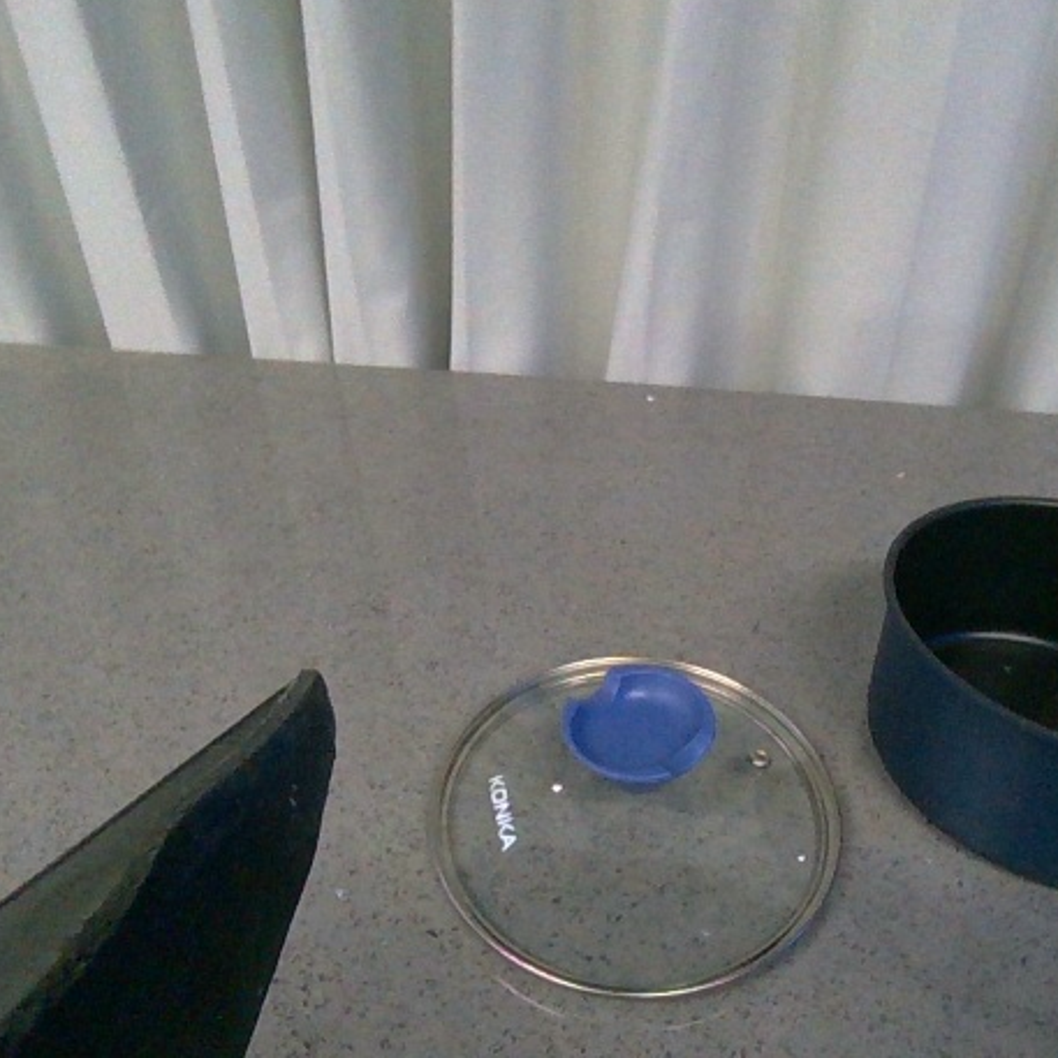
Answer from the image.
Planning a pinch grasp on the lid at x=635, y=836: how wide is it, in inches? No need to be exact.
Roughly 7in
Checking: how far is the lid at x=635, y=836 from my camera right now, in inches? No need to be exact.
Roughly 15in
